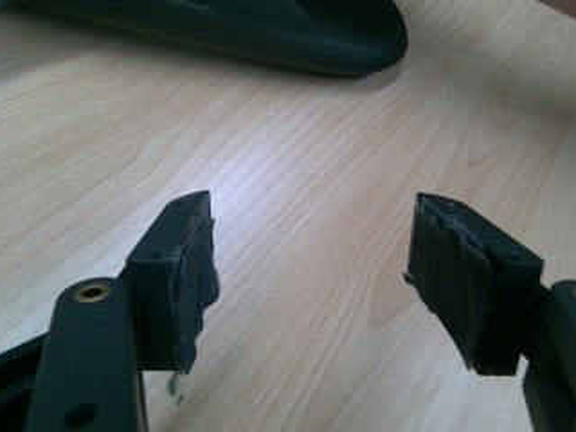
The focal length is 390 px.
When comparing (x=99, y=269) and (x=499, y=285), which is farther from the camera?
(x=99, y=269)

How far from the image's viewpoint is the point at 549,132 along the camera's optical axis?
11.18 inches

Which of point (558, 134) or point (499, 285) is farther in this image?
point (558, 134)

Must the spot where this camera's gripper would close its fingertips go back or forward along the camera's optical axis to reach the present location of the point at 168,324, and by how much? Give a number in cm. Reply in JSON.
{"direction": "back", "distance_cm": 3.9}

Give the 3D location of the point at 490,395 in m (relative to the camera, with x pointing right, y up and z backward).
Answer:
(0.086, -0.076, -0.169)

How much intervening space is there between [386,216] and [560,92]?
0.23m

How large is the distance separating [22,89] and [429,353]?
0.22 metres

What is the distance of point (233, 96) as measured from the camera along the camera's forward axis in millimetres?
208

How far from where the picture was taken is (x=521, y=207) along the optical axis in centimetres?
23.5

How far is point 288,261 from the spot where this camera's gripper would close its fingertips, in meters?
0.06

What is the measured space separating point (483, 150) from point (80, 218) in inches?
9.16

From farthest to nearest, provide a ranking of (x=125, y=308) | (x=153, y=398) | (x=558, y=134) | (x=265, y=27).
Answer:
(x=558, y=134) > (x=265, y=27) > (x=153, y=398) > (x=125, y=308)

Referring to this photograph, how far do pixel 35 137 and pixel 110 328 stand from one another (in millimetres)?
140

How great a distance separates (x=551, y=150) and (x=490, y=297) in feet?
0.82

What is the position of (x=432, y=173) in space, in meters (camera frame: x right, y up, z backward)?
(0.083, 0.024, -0.226)

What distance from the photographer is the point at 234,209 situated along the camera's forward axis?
17.5 centimetres

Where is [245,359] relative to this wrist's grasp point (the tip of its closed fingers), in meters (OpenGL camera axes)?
(-0.022, -0.047, -0.032)

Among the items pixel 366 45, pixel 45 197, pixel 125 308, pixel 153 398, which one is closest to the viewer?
pixel 125 308

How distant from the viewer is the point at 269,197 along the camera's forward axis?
0.18m

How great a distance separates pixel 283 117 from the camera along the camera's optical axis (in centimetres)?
21.2

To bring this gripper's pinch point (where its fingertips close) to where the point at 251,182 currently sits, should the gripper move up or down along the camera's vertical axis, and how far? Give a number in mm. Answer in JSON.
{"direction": "up", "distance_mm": 22}

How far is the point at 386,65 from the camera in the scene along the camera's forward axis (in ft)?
0.77

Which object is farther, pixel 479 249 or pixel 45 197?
pixel 45 197

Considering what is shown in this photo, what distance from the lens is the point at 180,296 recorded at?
0.245ft

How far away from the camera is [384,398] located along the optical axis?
0.15 m

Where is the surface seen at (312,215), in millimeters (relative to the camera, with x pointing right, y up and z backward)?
(11, 0, -186)
